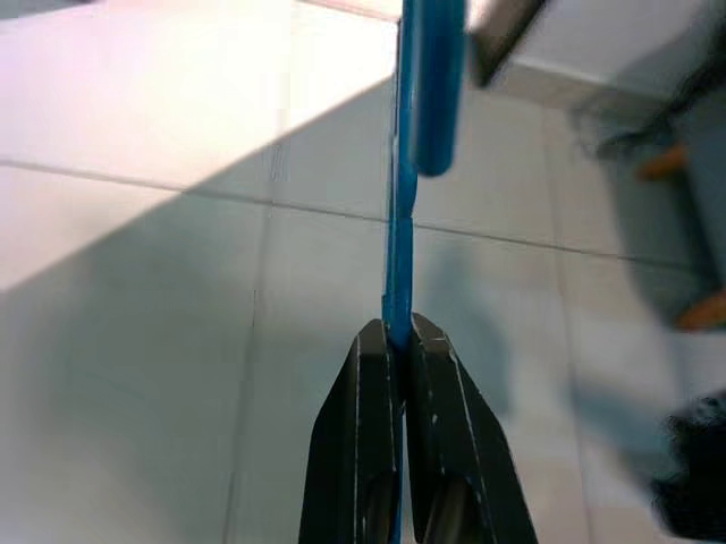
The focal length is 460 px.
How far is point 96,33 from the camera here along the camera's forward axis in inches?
34.77

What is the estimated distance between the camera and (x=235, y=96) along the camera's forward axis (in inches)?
35.90

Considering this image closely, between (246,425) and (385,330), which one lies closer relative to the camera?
(385,330)

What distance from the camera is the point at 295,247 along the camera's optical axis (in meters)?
0.85

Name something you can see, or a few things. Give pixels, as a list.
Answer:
- blue hanger (397, 260)

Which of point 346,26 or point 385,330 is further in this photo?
point 346,26

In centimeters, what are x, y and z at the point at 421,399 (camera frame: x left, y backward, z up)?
(-0.9, -7.7, -2.1)

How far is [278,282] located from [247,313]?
0.07 meters

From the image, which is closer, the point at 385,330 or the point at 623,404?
the point at 385,330

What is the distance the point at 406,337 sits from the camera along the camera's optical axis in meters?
0.09

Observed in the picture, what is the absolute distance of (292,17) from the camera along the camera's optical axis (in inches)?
39.33

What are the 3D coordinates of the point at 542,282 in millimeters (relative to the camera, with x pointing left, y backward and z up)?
(-352, -929, -24)

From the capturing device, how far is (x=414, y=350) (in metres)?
0.09

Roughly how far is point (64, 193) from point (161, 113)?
0.22m

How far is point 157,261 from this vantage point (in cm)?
80.9

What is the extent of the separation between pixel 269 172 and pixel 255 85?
19.6 cm

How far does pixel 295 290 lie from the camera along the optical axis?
2.707 feet

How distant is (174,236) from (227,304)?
157 mm
